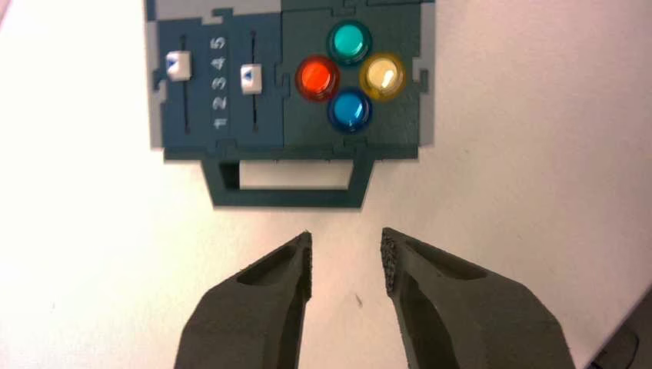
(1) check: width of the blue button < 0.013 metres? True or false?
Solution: false
